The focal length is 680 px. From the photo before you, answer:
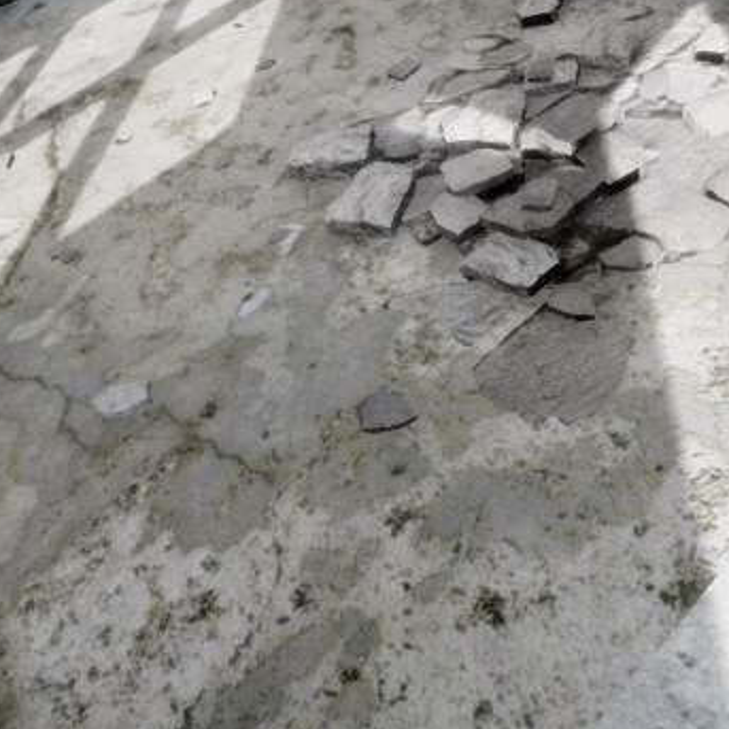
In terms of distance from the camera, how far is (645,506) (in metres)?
1.63

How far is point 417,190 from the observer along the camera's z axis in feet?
9.05

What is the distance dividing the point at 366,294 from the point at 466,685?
1.40 m

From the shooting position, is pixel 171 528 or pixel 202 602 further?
pixel 171 528

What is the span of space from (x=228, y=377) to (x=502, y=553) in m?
1.17

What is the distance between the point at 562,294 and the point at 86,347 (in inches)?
70.4

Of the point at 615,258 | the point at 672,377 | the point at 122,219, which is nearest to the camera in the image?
the point at 672,377

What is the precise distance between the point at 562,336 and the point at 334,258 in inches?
38.6

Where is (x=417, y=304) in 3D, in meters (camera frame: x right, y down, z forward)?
(0.19, -0.20, 2.34)

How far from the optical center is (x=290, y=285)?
8.59 feet

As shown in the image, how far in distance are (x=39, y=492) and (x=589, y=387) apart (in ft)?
5.82

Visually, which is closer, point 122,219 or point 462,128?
point 462,128

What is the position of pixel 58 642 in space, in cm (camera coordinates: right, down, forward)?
(-82, 77, 191)

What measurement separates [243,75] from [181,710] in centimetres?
328

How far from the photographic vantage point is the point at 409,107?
10.5ft

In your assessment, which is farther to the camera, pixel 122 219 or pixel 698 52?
pixel 122 219

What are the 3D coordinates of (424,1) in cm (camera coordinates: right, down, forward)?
(35, -198, 389)

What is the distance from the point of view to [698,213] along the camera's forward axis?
212cm

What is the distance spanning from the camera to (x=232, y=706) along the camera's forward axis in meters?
1.64

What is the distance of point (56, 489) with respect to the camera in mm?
2292

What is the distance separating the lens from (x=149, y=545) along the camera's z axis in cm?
203

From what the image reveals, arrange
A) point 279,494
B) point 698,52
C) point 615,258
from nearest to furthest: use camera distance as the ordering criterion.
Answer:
point 279,494, point 615,258, point 698,52

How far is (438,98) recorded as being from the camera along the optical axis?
125 inches
